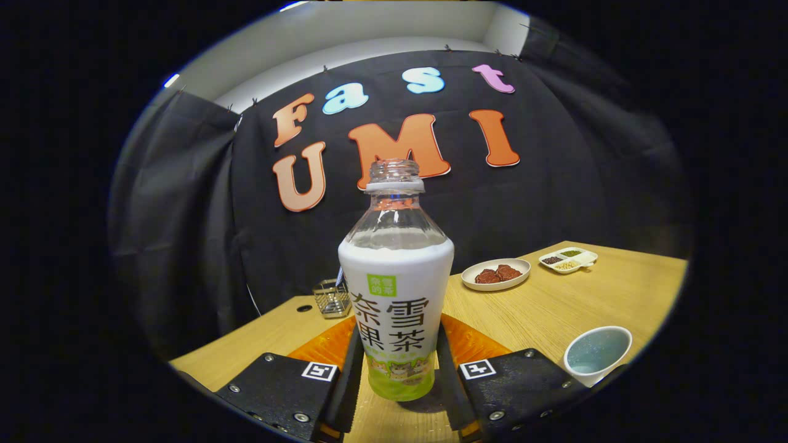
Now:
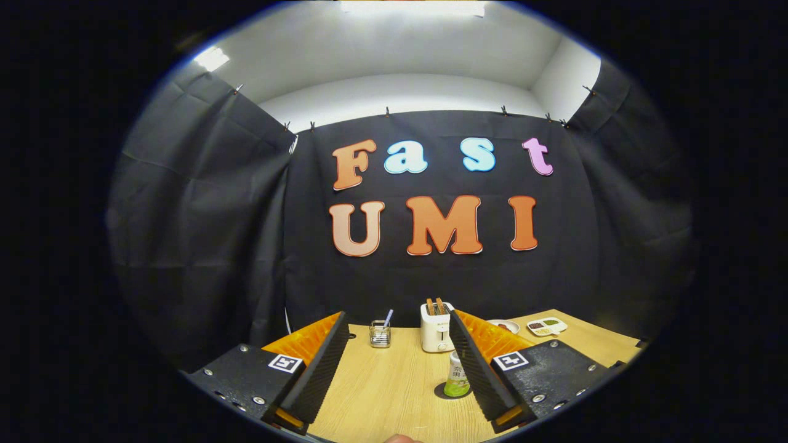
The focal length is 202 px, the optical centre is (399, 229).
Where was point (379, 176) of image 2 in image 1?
[318, 120]
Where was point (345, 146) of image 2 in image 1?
[284, 106]
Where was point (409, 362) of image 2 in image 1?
hidden
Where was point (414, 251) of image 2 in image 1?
[365, 185]
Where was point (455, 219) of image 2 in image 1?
[408, 139]
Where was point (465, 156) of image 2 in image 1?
[409, 83]
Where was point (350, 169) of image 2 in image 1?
[289, 123]
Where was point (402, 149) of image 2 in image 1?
[341, 91]
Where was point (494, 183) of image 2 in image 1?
[448, 101]
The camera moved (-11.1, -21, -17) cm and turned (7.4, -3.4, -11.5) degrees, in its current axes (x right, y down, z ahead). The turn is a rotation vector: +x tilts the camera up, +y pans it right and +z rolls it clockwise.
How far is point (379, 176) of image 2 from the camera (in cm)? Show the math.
Same point in image 1: (318, 120)
Lens distortion: too large to triangulate
Depth by eye ≈ 98.3 cm
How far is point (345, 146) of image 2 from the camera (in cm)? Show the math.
Same point in image 1: (284, 106)
Lens distortion: too large to triangulate
Depth by eye ≈ 107.4 cm
